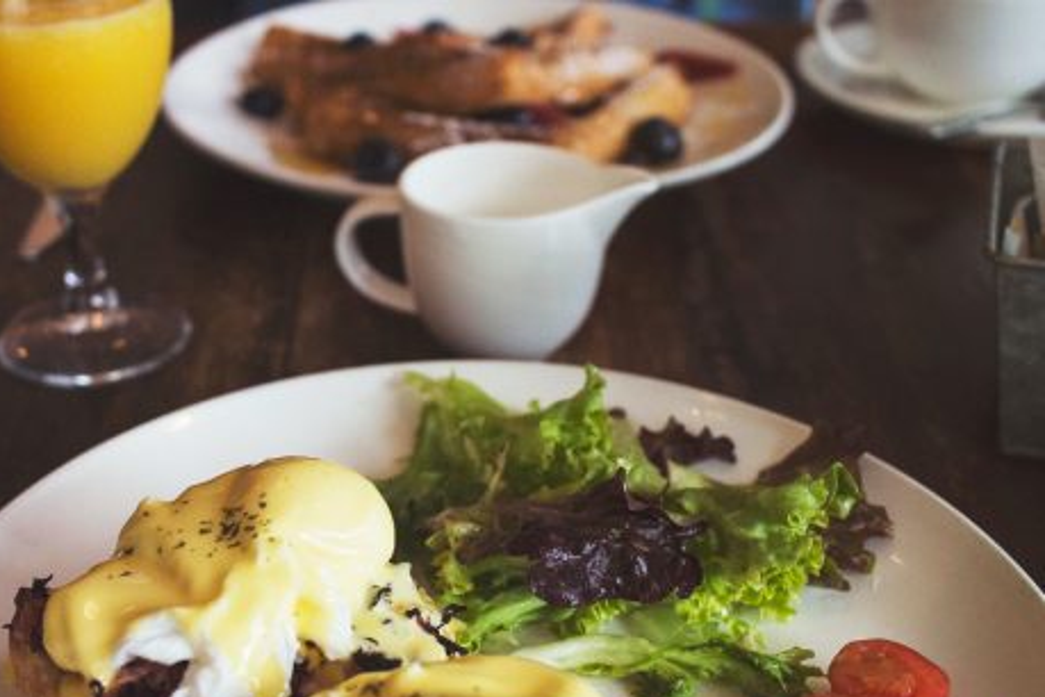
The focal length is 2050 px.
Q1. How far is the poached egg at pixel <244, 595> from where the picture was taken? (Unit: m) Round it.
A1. about 0.45 m

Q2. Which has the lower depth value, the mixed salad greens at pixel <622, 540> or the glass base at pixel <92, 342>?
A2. the mixed salad greens

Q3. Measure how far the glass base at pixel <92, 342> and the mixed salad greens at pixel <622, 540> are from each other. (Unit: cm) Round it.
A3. about 22 cm

